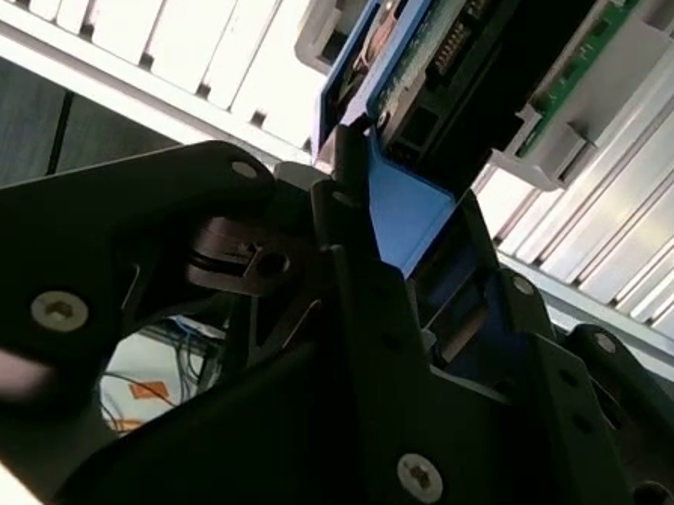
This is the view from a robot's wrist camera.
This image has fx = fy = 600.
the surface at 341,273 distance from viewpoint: 0.092m.
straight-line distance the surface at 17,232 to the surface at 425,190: 0.084m.
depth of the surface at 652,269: 0.458m.
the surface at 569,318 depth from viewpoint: 0.484m.
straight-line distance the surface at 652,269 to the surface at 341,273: 0.442m.
